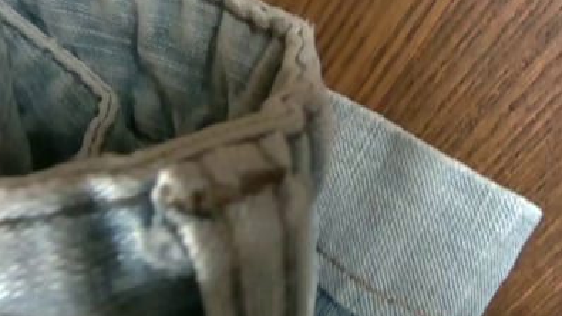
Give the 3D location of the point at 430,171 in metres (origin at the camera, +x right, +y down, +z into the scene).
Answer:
(0.032, 0.003, 0.096)

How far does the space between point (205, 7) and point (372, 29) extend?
35 mm

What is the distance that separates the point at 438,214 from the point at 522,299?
0.026m

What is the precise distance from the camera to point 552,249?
3.54 inches

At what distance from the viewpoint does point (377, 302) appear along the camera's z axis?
0.331 feet

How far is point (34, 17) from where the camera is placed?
4.03 inches

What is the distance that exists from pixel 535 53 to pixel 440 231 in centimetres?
4.0

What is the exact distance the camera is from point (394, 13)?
96 millimetres

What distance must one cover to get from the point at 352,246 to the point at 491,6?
57mm

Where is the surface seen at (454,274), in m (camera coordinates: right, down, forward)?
(0.037, 0.025, 0.095)

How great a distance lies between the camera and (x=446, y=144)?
95mm

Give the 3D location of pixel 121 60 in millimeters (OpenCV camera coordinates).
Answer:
(-33, -20, 100)

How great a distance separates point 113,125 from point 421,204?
69mm

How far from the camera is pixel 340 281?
10.3 cm

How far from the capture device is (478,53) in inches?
3.58

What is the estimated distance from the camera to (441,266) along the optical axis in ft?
0.315

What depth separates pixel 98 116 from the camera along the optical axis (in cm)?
10.3
